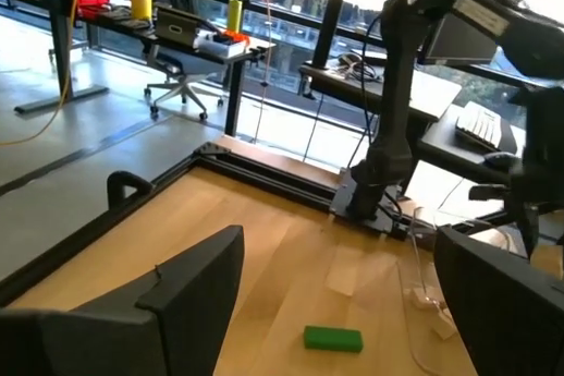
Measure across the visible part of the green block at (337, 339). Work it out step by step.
Physical size: about 7.8 cm
Edge pixels: (303, 336), (362, 342)
Apparent size = sqrt((362 - 303)^2 + (342 - 336)^2) = 59 px
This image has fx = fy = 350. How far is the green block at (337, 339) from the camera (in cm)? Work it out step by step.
Depth = focal length * physical size / apparent size = 350 * 7.8 / 59 = 46.3 cm
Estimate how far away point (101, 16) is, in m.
2.008
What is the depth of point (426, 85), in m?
1.303
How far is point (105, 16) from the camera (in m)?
2.005
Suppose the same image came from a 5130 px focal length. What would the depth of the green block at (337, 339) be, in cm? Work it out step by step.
Depth = focal length * physical size / apparent size = 5130 * 7.8 / 59 = 678.2 cm
